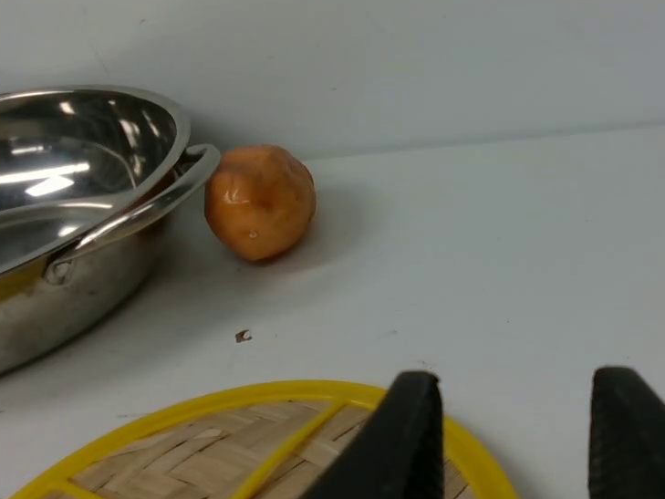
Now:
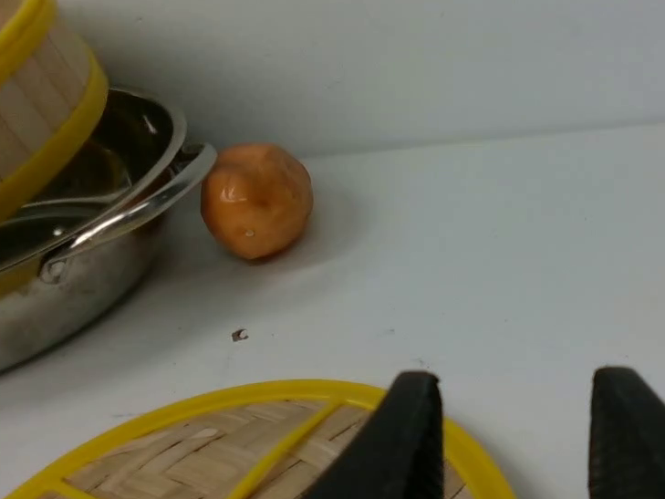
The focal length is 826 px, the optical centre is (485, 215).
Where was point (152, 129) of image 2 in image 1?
[156, 132]
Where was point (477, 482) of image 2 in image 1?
[480, 481]
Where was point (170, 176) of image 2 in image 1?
[173, 178]
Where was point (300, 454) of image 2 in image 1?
[304, 454]
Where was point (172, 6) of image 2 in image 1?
[176, 9]
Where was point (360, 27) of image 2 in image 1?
[363, 30]
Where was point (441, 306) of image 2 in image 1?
[443, 308]
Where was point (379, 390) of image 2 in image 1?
[380, 391]
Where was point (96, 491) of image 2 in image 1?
[101, 490]
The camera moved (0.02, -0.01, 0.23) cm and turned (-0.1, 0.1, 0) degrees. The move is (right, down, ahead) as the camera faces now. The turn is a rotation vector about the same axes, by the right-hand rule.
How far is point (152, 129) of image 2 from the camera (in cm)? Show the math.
Match in image 1: (156, 132)
Lens distortion: small
With the camera's turn undone = (156, 132) rotated by (0.1, -0.1, 0) degrees = (154, 130)
Parallax in x = 154 - 152 = 2 px, too small to triangulate
Estimated depth ≈ 47.1 cm
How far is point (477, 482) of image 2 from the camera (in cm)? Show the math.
Match in image 1: (480, 481)
Lens distortion: small
With the camera's turn undone = (480, 481) rotated by (0.1, -0.1, 0) degrees = (479, 479)
Parallax in y = 479 - 482 = -3 px, too small to triangulate
Estimated depth ≈ 28.1 cm
